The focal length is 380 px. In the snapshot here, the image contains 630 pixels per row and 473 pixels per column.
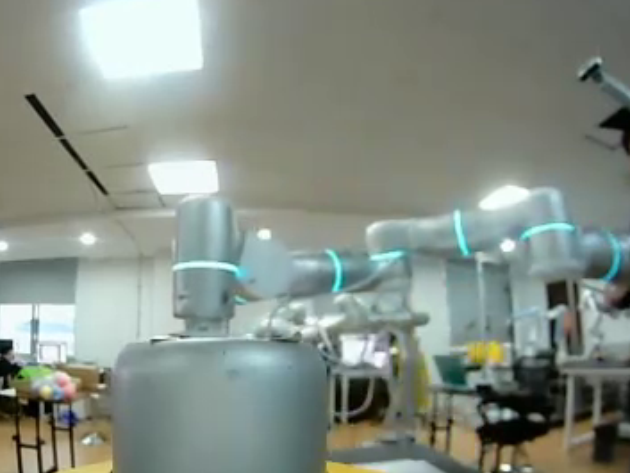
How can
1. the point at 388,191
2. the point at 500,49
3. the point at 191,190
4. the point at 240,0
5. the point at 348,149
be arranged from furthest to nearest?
1. the point at 388,191
2. the point at 191,190
3. the point at 348,149
4. the point at 500,49
5. the point at 240,0

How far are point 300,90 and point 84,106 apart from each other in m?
1.46

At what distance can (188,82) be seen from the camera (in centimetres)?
219.1

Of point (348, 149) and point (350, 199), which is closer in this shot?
point (348, 149)

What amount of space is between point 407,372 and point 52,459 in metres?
2.65

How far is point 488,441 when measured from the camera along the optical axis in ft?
6.48

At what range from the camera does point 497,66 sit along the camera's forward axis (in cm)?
217.0

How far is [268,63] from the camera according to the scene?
7.080ft

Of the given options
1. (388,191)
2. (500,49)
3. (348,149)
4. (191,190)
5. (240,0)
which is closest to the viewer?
(240,0)

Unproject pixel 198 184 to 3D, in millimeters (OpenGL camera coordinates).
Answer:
(-1106, 526, -3557)

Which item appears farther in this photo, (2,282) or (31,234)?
(2,282)

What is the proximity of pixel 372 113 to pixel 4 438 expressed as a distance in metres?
4.57

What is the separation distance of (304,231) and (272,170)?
149.0cm

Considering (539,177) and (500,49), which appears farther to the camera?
(539,177)

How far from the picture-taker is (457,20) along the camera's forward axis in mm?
1831

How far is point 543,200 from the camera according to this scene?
68.5 centimetres

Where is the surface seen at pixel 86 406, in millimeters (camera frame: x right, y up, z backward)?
(-2906, -2156, -3868)

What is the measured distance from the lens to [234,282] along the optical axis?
0.56m

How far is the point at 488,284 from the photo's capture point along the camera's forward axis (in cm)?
486.6

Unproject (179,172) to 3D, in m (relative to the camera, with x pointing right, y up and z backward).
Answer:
(-1.202, 0.615, -3.269)

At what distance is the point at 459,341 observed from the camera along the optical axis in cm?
508.9

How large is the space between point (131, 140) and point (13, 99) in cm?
101.9

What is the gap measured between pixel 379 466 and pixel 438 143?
2.94 meters
